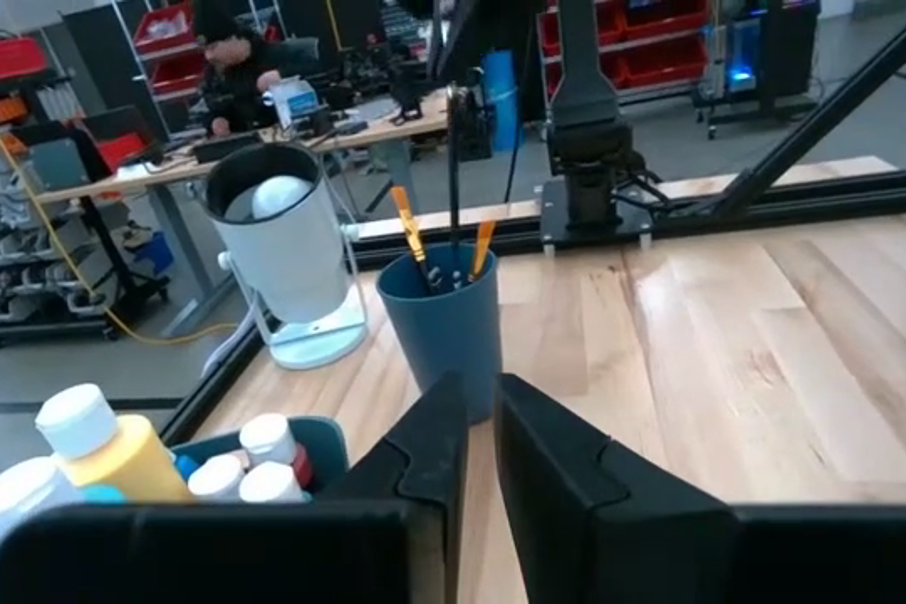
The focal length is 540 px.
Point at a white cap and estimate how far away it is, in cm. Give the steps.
Position in the image: (78, 420)
Edges: (59, 392), (93, 450)
Apparent span = sqrt((93 - 59)^2 + (450 - 392)^2) = 67 px
Real span ≈ 3.1 cm
Depth = focal length * real span / apparent span = 540 * 3.1 / 67 = 25.0 cm
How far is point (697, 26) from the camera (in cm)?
375.3
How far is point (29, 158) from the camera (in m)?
2.25
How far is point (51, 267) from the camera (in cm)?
257.4
